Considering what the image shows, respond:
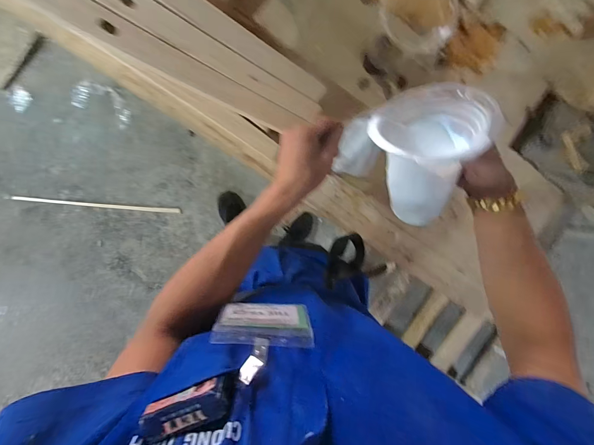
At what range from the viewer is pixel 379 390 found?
0.848 feet

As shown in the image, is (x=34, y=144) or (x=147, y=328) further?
(x=34, y=144)

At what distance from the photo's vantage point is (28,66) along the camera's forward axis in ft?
3.76

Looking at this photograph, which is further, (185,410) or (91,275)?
(91,275)

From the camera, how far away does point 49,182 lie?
47.69 inches

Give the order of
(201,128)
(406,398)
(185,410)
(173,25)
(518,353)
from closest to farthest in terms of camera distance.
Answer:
1. (185,410)
2. (406,398)
3. (518,353)
4. (173,25)
5. (201,128)

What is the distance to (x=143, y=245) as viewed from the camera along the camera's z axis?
1312mm

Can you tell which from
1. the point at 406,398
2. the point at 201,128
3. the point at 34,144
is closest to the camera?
the point at 406,398

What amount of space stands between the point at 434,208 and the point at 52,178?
145.3 cm

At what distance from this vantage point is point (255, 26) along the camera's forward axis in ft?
1.50

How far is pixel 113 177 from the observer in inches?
49.36

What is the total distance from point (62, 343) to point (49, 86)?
1.12m

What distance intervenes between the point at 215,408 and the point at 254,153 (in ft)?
1.21

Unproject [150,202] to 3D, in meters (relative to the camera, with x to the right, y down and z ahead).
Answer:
(-0.639, -0.089, 1.289)

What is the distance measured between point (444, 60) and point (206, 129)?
415 mm

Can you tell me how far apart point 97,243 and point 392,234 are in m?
1.27

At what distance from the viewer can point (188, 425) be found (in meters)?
0.20

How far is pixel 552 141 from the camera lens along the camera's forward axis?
21.26 inches

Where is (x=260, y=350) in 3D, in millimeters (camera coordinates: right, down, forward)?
(-34, 119, 276)

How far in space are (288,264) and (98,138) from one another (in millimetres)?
1157

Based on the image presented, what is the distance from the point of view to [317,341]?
0.992 ft

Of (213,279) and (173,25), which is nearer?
(213,279)

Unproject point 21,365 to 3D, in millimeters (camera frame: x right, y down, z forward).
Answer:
(-1226, 635, 1316)
